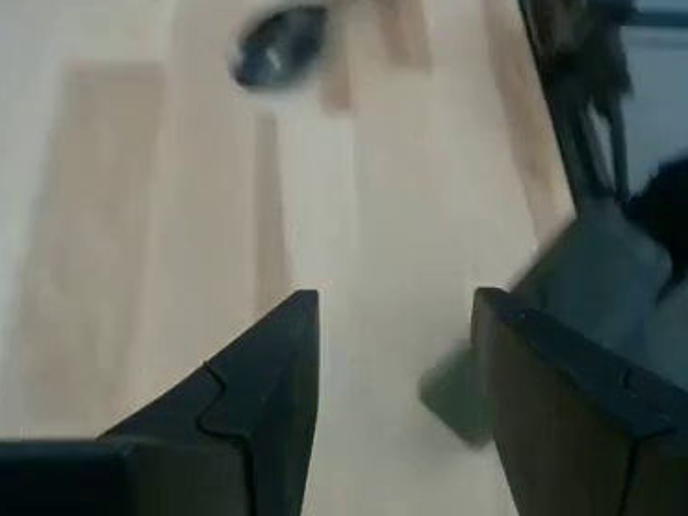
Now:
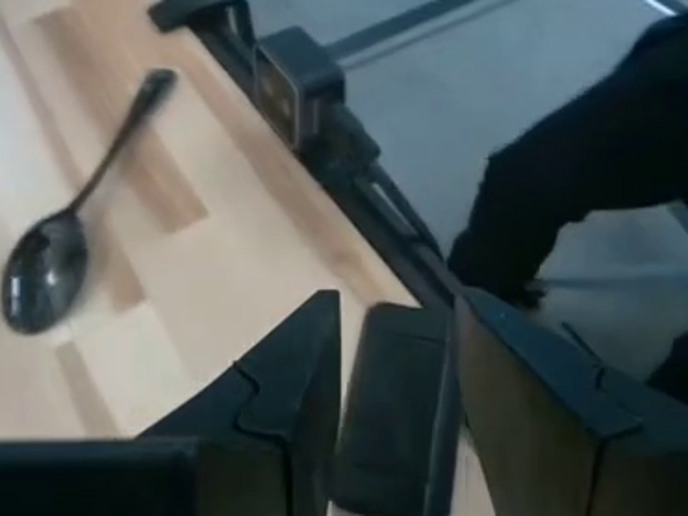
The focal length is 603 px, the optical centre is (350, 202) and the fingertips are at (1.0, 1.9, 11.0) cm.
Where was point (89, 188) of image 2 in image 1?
out of view
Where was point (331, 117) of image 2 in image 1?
[601, 36]
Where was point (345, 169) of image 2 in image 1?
[583, 88]
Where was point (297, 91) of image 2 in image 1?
out of view
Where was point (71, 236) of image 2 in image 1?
[307, 27]
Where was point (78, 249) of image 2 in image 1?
[312, 40]
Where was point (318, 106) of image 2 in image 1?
[592, 21]
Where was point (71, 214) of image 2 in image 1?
[321, 11]
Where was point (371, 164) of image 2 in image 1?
[613, 96]
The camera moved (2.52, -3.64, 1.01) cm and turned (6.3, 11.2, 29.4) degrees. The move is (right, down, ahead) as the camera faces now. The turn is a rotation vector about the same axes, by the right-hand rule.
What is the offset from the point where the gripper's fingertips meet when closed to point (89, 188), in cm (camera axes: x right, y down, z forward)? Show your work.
Match in image 1: out of view, so can't triangulate
Depth ≈ 29.4 cm
Right of the camera = (x - centre x) × depth / focal length = (89 - 350) × 29.4 / 603 = -12.7 cm
Down from the camera = (y - centre y) × depth / focal length = (188 - 202) × 29.4 / 603 = -0.7 cm
Offset = (right, down, depth) - fingertips = (-12.7, -0.7, 29.4) - (1.0, 1.9, 11.0) = (-13.7, -2.6, 18.4) cm
Between the fingers? no
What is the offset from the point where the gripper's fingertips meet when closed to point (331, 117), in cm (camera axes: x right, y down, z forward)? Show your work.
Match in image 1: (601, 36)
Lens distortion: small
Corrected for the turn = (601, 36) rotated by (-6.3, -11.2, -29.4) degrees = (384, 44)
Parallax in y = 44 - 117 = -73 px
Pixels from centre = 44 - 202 = -158 px
Depth = (focal length × move down - pixels from centre × move ahead) / parallax = (603 × (-3.64) - (-158) × 1.01) / (-73) = (-2194.92 - (-159.58)) / (-73) = -2035.34 / (-73) = 27.9 cm
Right of the camera = (x - centre x) × depth / focal length = (331 - 350) × 27.9 / 603 = -0.9 cm
Down from the camera = (y - centre y) × depth / focal length = (117 - 202) × 27.9 / 603 = -3.9 cm
Offset = (right, down, depth) - fingertips = (-0.9, -3.9, 27.9) - (1.0, 1.9, 11.0) = (-1.9, -5.8, 16.9) cm
Between the fingers? no
